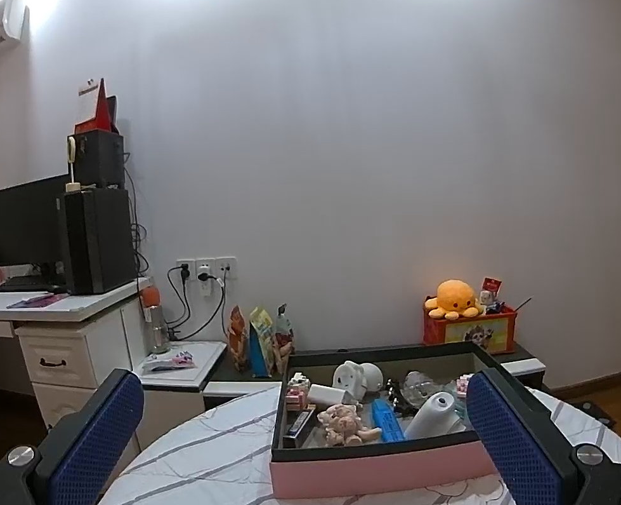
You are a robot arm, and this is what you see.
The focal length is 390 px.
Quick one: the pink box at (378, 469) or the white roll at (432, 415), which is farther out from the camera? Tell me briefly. I think the white roll.
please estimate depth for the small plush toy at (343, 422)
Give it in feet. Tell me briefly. Roughly 1.3 feet from the viewpoint.
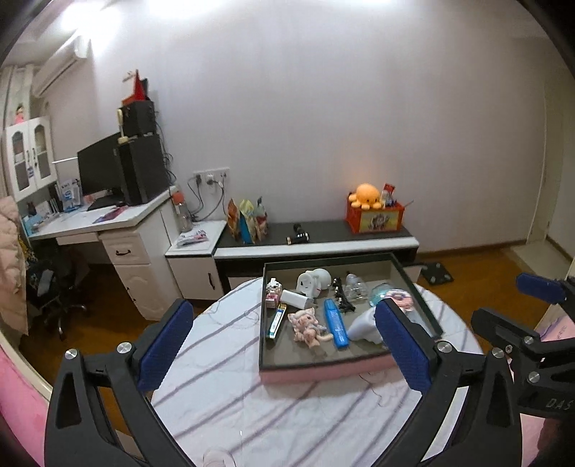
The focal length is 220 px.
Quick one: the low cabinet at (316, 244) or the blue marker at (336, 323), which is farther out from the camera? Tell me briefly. I think the low cabinet.
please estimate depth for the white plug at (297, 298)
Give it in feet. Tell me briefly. Roughly 1.2 feet from the viewpoint.
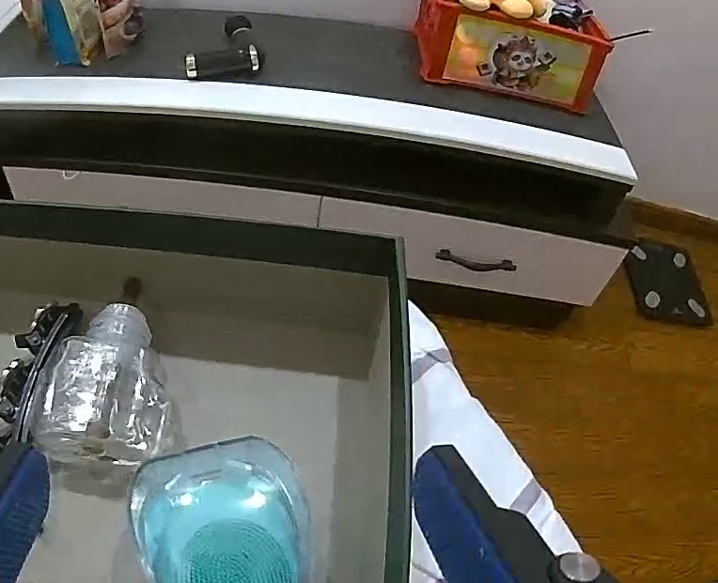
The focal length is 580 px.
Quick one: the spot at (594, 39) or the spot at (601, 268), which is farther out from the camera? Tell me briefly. I think the spot at (601, 268).
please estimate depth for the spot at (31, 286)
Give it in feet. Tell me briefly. Roughly 0.7 feet from the viewpoint.
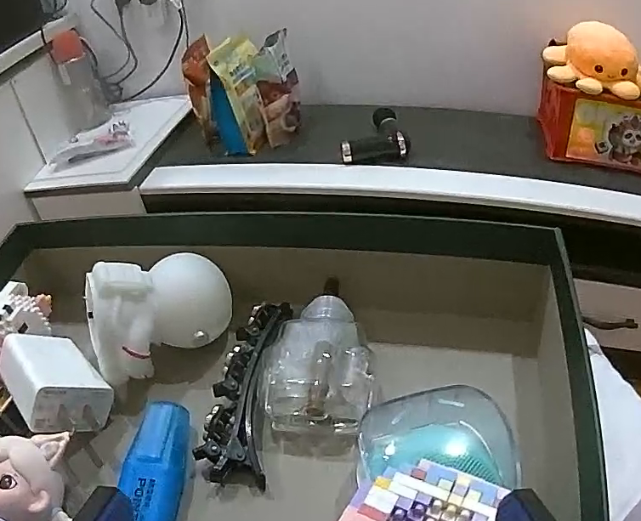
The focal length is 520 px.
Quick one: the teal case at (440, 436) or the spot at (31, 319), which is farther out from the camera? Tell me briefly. I think the spot at (31, 319).
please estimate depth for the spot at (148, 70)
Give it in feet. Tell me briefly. Roughly 4.0 feet from the viewpoint.
